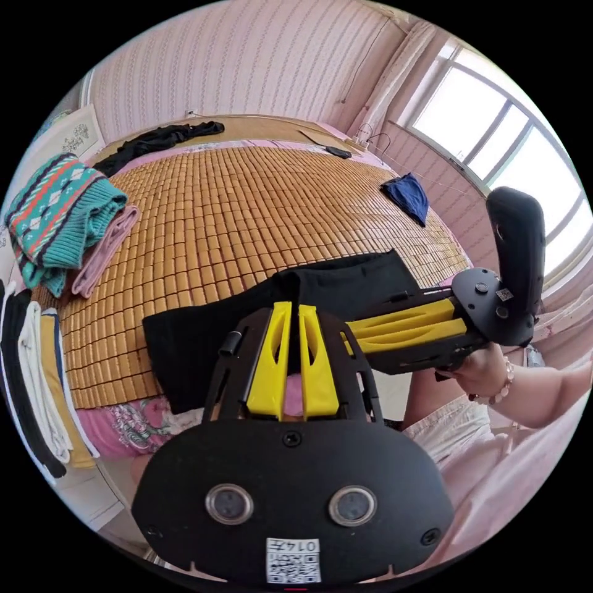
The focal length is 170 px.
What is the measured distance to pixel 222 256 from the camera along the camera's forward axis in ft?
1.125

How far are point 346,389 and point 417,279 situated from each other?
571 mm

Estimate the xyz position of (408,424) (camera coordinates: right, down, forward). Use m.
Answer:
(0.259, 0.285, 0.302)

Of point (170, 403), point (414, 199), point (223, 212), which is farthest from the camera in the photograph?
point (414, 199)

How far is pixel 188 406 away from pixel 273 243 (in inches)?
14.64

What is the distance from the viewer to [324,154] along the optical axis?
757 mm

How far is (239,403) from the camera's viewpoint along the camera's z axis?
0.061 meters

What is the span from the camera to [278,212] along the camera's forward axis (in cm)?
45.2

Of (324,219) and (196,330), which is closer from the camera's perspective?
(196,330)

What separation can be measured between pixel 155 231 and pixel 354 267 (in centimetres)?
50.8

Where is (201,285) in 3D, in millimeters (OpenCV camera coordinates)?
(-187, -34, 303)

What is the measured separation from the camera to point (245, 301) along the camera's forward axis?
29.8cm

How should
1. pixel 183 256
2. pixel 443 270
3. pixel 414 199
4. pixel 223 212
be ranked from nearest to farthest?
pixel 183 256
pixel 223 212
pixel 443 270
pixel 414 199

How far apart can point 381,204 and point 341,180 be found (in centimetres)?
20.5

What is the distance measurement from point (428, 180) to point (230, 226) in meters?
1.940

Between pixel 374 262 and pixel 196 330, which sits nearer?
pixel 196 330

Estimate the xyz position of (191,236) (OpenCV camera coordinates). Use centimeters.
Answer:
(-25.0, -15.5, 34.3)

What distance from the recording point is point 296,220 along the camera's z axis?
45.3cm

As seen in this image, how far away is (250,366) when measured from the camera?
75mm

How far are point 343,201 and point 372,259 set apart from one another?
279 millimetres

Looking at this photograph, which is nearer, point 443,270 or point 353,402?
point 353,402

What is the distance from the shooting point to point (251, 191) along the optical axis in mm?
461

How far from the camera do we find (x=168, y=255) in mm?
306
